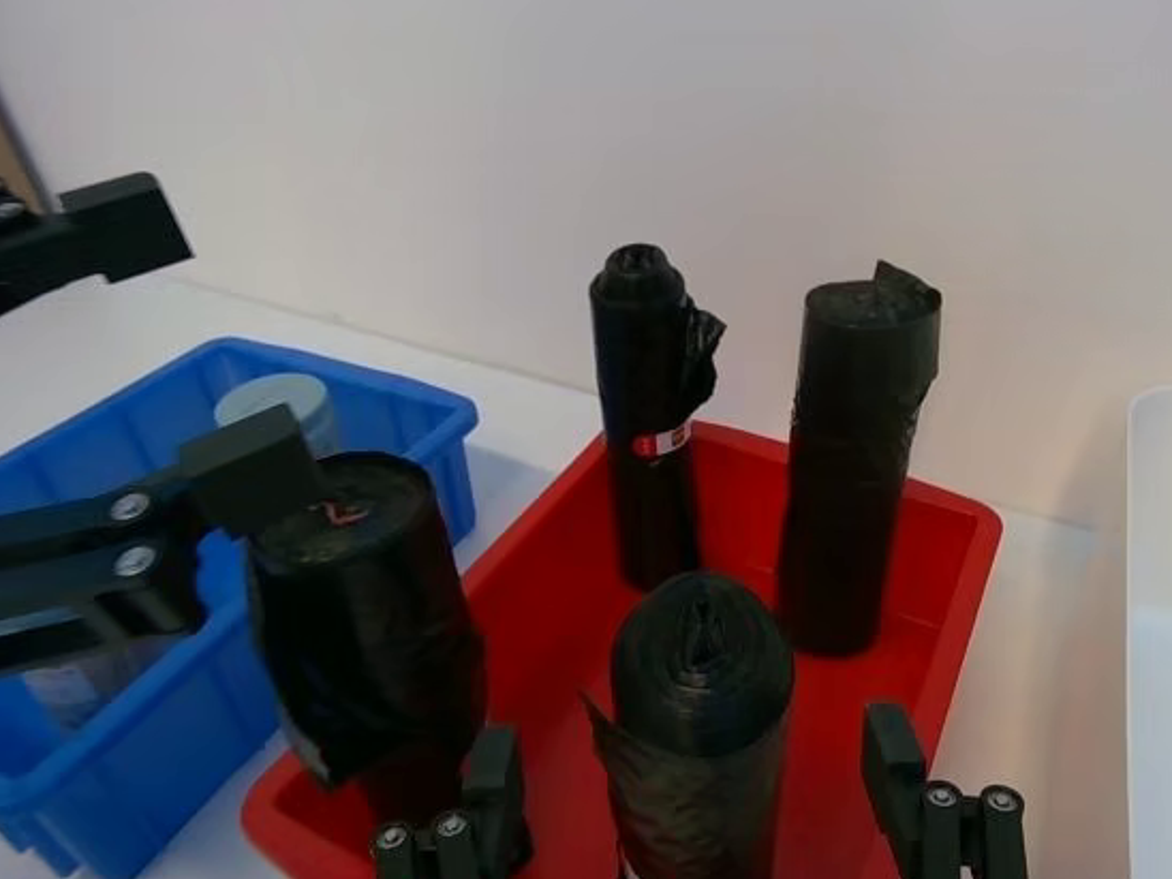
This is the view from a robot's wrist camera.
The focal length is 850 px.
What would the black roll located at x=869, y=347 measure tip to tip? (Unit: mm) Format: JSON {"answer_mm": 163}
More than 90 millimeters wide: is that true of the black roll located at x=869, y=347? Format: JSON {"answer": false}
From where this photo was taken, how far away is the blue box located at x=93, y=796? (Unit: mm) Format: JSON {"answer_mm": 271}
